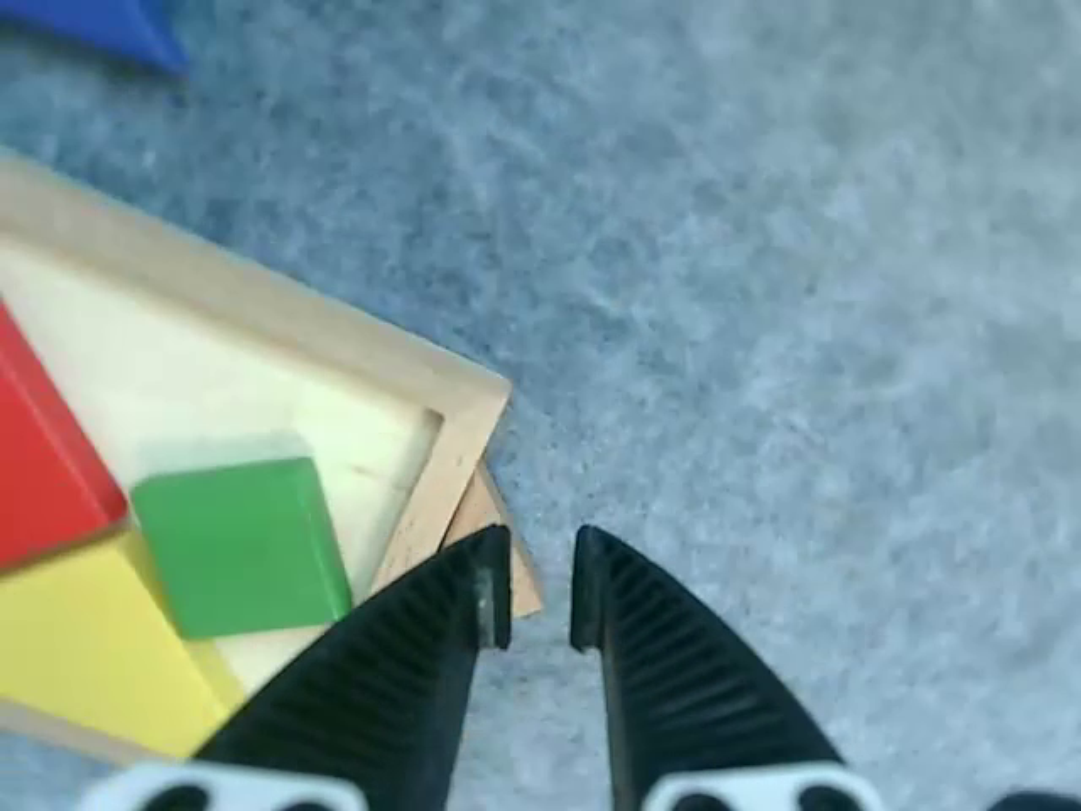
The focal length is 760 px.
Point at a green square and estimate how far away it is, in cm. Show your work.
Position in the image: (242, 541)
Opposite edges: (155, 560), (332, 537)
Size in the image = √((332 - 155)² + (560 - 537)²) = 178 px
Actual size ≈ 3.5 cm
Depth = focal length · actual size / size in the image = 760 · 3.5 / 178 = 14.9 cm
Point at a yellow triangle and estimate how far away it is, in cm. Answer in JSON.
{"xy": [92, 651], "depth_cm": 16.1}
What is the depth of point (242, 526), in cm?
15.0
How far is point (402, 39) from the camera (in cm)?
13.0
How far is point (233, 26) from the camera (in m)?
0.129
